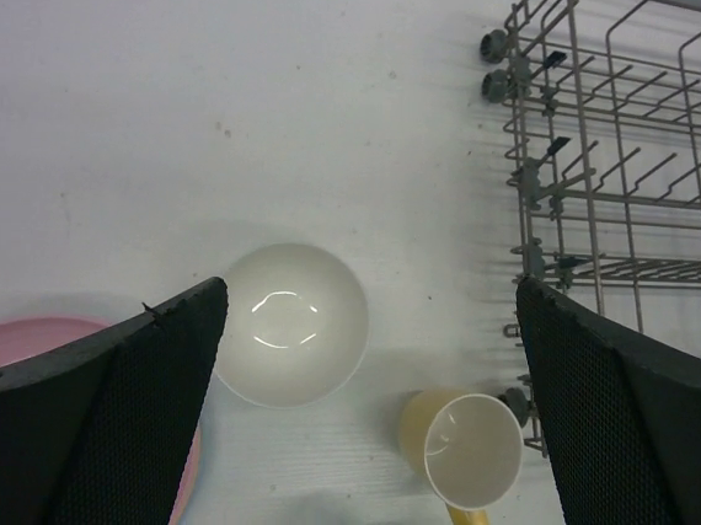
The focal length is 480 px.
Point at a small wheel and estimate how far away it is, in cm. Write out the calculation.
Pixel: (496, 42)
Opposite edges: (493, 30), (493, 63)
Apparent size = 63 − 30 = 33 px
Actual size ≈ 3.4 cm
Distance = focal length × actual size ÷ apparent size = 480 × 3.4 ÷ 33 = 49.5 cm
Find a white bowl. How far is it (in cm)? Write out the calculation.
Pixel: (293, 343)
Opposite edges: (285, 407), (303, 245)
Apparent size = √((303 − 285)² + (407 − 245)²) = 163 px
Actual size ≈ 13.3 cm
Distance = focal length × actual size ÷ apparent size = 480 × 13.3 ÷ 163 = 39.2 cm
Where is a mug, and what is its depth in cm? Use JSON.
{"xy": [460, 438], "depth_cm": 43.8}
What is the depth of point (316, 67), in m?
0.476
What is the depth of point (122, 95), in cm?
41.9
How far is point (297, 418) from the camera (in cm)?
40.9
